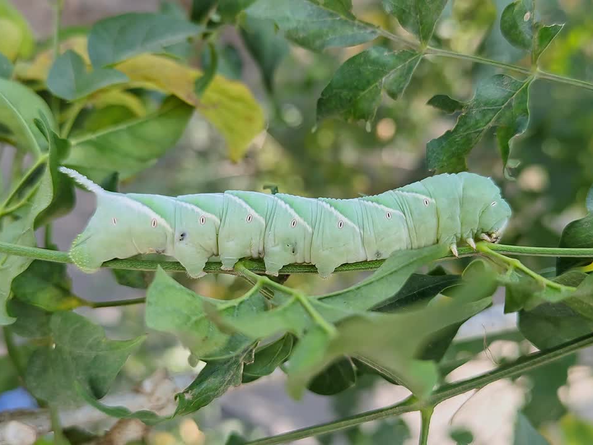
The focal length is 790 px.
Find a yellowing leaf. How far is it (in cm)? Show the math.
Pixel: (212, 103)
Edge pixels: (130, 59), (261, 131)
Size in pixels = √((261 - 130)² + (131 - 59)²) = 149 px
Actual size ≈ 3.6 cm
Depth = focal length × actual size / size in pixels = 790 × 3.6 / 149 = 19.1 cm
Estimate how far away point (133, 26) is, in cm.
17.4
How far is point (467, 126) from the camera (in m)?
0.153
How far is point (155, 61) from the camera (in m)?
0.177
